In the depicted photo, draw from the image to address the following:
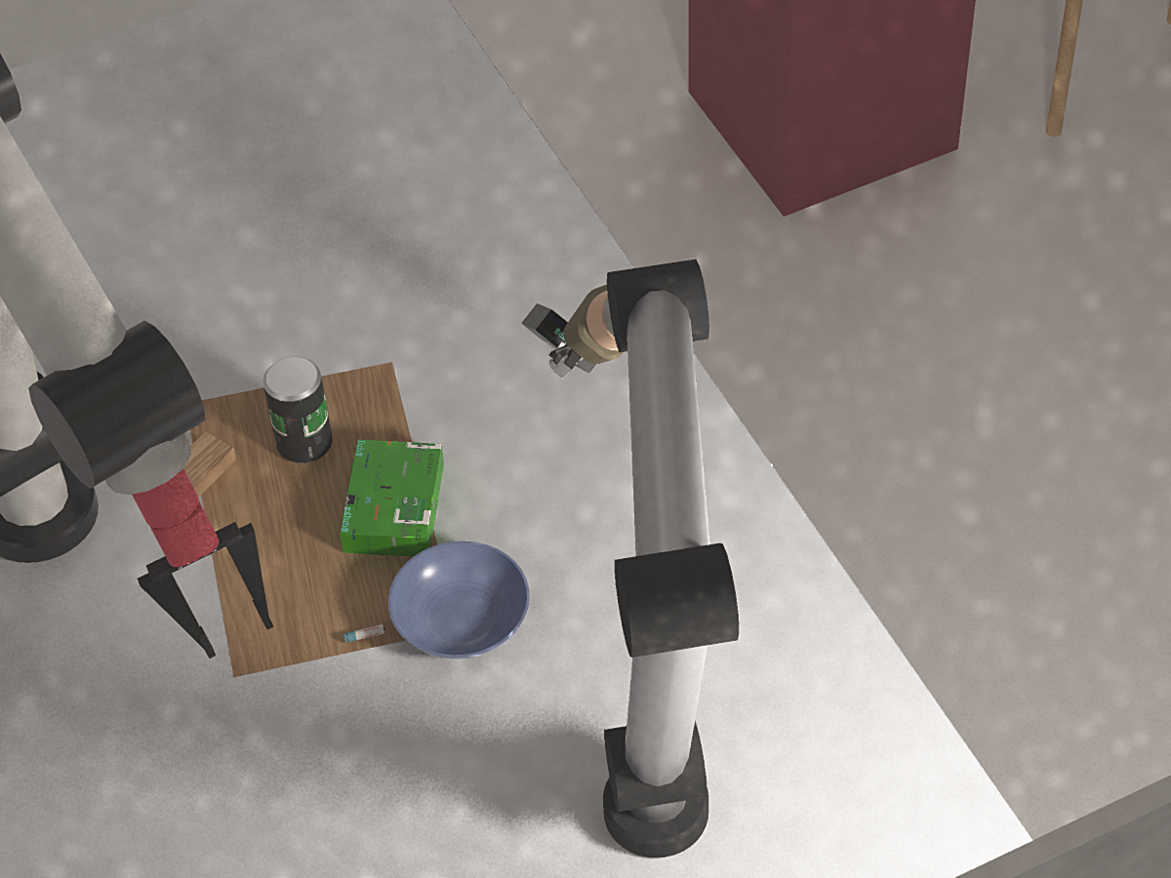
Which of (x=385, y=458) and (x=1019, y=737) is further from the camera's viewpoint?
(x=1019, y=737)

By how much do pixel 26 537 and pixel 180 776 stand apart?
0.356 metres

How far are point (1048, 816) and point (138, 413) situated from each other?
71.43 inches

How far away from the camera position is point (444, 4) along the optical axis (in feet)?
11.052

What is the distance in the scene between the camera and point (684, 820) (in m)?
2.521

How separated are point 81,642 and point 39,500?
0.168 m

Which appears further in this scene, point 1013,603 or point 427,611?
point 1013,603

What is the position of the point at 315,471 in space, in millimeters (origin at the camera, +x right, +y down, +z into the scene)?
(-313, 38, 2866)

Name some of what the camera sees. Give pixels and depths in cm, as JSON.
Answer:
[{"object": "battery", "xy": [364, 633], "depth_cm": 270.9}, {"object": "bowl", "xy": [459, 599], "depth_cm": 274.1}]

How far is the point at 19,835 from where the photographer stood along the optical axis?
257.6 cm

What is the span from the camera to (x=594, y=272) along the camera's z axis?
3048 mm

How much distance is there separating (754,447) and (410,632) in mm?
470

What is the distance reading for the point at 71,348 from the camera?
214.2cm

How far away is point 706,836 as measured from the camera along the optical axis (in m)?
2.548

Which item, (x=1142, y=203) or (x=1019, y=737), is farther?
(x=1142, y=203)

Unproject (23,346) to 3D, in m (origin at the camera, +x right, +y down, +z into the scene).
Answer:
(-0.578, -0.095, 2.538)

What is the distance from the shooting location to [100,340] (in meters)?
2.147

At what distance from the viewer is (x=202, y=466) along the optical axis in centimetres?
284.8
